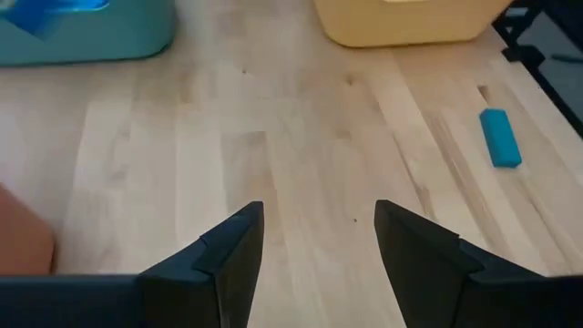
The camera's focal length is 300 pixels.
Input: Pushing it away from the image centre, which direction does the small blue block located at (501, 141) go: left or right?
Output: Right
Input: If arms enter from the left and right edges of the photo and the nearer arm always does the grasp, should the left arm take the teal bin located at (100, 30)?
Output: Yes
